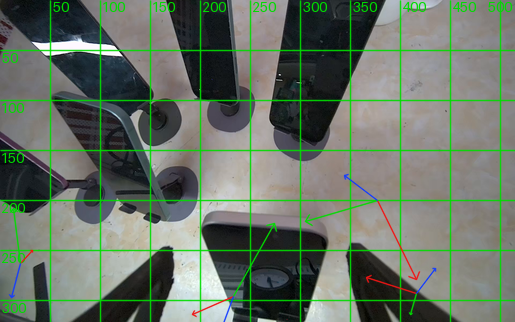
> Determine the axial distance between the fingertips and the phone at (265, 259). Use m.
0.012 metres
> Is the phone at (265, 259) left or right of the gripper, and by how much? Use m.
Right: 0.004 metres
